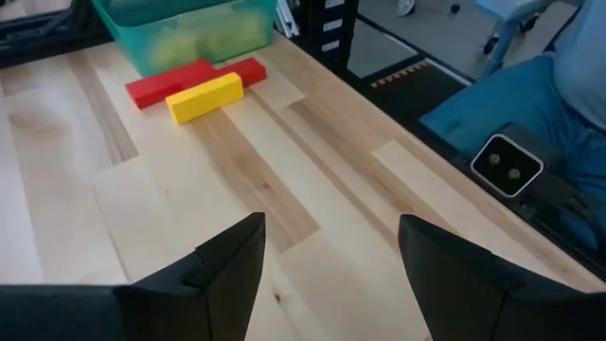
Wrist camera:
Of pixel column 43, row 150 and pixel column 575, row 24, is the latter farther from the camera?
yes
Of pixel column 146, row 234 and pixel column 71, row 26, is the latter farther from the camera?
yes
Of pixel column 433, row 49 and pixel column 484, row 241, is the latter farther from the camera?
no
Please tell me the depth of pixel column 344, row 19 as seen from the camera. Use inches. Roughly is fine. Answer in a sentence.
In this image, the depth of pixel column 344, row 19 is roughly 23in.
